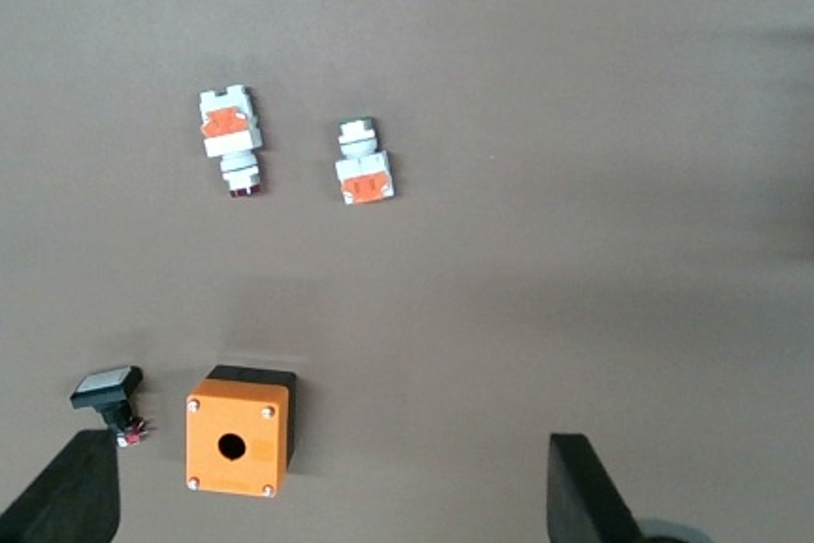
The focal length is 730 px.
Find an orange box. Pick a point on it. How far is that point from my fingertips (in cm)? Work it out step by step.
Where the fingertips would meet: at (333, 474), depth ~ 16.4 cm
Orange box: at (242, 408), depth ~ 54.9 cm
Forward = object depth - fingertip depth = 54.9 - 16.4 = 38.5 cm
Right of the fingertips ~ -9.3 cm
Down from the fingertips ~ 9.5 cm
Total distance = sqrt(forward**2 + right**2 + down**2) = sqrt(38.5**2 + (-9.3)**2 + 9.5**2) = 40.7 cm
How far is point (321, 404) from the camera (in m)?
0.61
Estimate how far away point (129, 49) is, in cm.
58.0
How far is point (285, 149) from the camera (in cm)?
57.9
